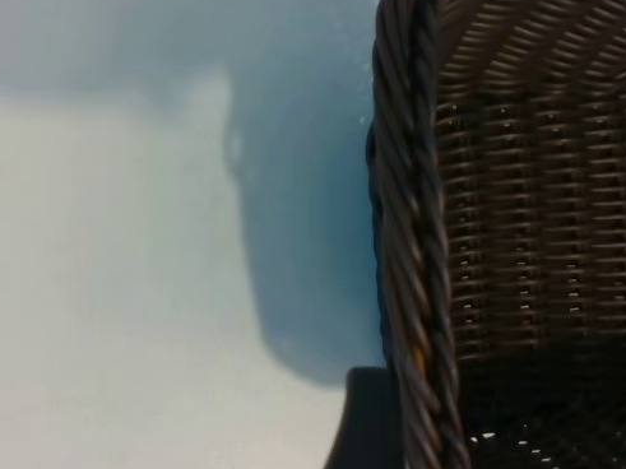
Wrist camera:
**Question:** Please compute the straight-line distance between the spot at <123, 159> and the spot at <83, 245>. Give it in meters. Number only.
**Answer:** 0.041

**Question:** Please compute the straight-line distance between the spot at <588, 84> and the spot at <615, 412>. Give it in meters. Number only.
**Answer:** 0.163

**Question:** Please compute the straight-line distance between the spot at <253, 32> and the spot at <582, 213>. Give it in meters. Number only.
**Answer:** 0.188

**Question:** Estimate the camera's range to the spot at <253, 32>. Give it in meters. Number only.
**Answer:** 0.309

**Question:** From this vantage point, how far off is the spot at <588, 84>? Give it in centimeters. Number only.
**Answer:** 33.2

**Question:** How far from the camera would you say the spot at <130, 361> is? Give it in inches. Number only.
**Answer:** 11.6

